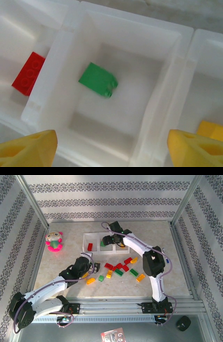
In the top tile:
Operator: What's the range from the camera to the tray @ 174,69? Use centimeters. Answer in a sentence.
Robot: The range from the camera to the tray @ 174,69 is 12.2 cm.
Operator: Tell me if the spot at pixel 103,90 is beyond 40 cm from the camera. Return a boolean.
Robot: False
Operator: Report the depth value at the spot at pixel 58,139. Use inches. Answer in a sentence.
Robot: The z-distance from the camera to the spot at pixel 58,139 is 6.8 in.
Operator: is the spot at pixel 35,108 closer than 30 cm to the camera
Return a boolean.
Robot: True
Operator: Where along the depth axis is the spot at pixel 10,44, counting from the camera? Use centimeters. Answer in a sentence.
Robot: The spot at pixel 10,44 appears at a camera distance of 20.6 cm.
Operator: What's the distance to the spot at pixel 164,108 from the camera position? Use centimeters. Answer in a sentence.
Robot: The camera is separated from the spot at pixel 164,108 by 11.8 cm.
